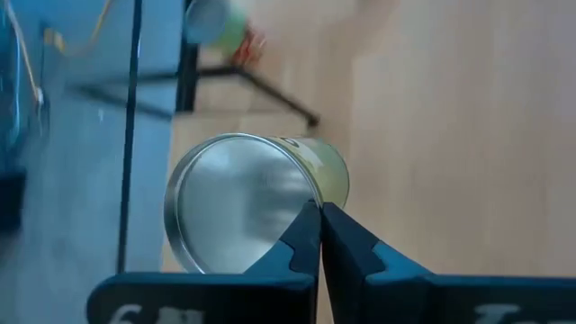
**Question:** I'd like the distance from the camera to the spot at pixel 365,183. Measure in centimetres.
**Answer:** 33.6 cm or so.

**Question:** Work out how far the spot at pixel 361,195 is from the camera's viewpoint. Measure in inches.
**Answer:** Estimated at 13.3 in.

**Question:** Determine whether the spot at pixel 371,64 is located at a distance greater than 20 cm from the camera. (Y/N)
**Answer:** Y

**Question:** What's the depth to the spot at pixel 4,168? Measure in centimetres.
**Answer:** 217.8 cm or so.

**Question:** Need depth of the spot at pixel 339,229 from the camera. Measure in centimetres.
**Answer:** 8.1 cm, roughly.

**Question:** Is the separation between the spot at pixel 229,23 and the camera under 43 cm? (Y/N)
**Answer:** Y

